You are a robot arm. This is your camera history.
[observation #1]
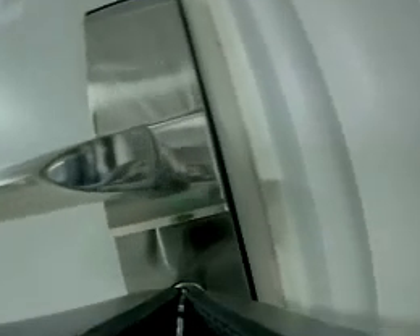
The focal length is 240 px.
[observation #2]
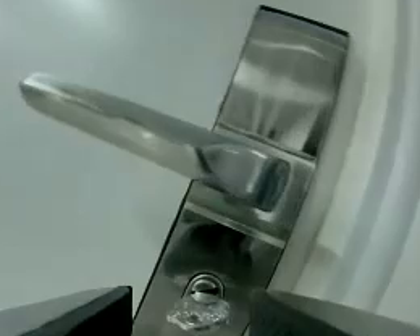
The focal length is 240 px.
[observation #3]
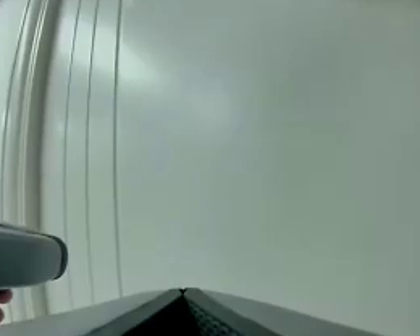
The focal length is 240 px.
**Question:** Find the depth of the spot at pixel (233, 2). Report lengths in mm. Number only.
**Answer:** 270

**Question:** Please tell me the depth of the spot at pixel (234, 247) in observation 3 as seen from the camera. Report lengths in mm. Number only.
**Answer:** 244

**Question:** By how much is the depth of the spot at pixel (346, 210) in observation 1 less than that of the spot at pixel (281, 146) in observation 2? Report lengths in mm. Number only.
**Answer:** 47

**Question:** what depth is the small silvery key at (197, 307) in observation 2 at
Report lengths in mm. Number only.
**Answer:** 141

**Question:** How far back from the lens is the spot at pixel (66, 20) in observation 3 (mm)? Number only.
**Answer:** 485

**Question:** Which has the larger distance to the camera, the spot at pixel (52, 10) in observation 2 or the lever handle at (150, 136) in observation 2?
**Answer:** spot at pixel (52, 10) in observation 2

